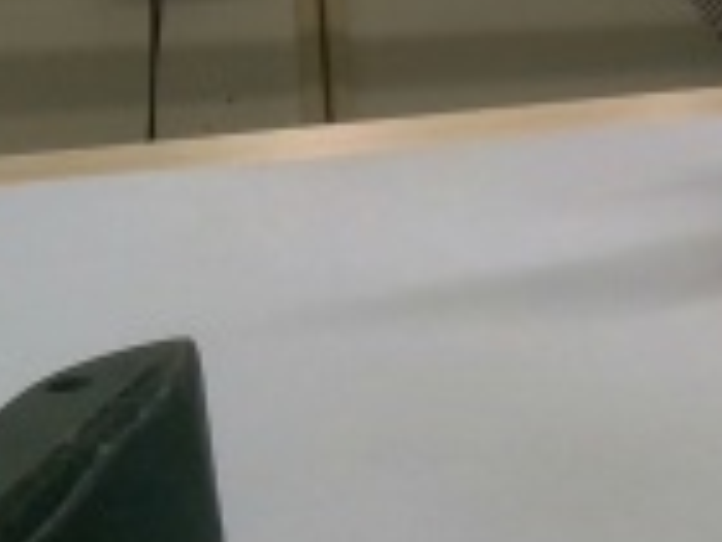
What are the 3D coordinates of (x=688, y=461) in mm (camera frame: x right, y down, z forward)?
(78, 46, 259)

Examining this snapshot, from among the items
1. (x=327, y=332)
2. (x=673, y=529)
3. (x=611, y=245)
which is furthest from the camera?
(x=611, y=245)

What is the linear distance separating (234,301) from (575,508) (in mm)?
138

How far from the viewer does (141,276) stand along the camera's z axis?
36.5 cm

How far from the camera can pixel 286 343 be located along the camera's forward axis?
323 mm

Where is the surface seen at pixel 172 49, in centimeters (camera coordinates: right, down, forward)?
(-22.3, -27.6, 150.0)

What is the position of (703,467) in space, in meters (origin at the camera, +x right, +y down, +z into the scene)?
(0.081, 0.047, 0.257)

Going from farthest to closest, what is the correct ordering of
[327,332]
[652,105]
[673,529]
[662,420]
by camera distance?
[652,105], [327,332], [662,420], [673,529]

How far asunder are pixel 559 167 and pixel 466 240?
7.5 cm

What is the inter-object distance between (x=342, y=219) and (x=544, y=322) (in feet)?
0.322

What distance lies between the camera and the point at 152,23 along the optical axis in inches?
58.21

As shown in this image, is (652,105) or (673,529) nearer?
(673,529)

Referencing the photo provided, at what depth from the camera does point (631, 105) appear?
1.896 ft

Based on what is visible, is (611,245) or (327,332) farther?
(611,245)

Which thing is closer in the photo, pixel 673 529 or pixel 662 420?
pixel 673 529

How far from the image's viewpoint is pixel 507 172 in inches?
17.05

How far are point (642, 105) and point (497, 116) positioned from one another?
0.081 meters

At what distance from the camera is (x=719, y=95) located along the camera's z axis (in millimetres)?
591

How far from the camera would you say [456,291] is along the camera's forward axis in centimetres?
34.5

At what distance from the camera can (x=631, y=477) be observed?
25.5 centimetres

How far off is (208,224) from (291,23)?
1158mm

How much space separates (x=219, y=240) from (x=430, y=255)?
0.070m

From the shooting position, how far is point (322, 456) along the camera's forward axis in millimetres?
273
